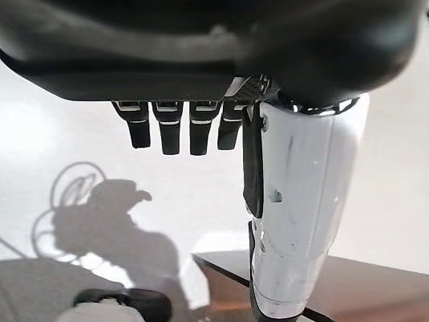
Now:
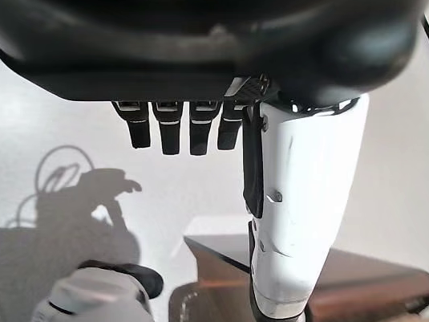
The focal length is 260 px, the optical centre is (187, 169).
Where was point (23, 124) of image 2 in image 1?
[20, 140]
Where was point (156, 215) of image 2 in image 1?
[162, 232]
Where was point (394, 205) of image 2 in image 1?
[419, 212]
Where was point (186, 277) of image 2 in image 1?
[197, 300]
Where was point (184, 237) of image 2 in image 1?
[193, 255]
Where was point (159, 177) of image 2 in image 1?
[163, 191]
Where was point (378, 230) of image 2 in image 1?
[404, 240]
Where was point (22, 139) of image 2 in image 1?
[18, 156]
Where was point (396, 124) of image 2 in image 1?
[413, 126]
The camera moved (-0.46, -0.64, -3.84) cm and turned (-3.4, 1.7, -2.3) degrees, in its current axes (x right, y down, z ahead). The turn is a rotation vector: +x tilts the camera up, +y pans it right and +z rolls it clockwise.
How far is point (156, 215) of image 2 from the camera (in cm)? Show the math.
Same point in image 1: (162, 232)
Lens distortion: small
Corrected for the turn = (162, 232) rotated by (3.4, -1.7, 2.3) degrees = (152, 215)
Disparity in x = 152 - 156 = -4 px, too small to triangulate
Depth by eye ~ 60.4 cm
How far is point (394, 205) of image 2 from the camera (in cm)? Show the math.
Same point in image 1: (419, 212)
Lens distortion: small
Corrected for the turn = (419, 212) rotated by (3.4, -1.7, 2.3) degrees = (402, 204)
Disparity in x = 402 - 394 = 8 px, too small to triangulate
Depth by eye ~ 85.5 cm
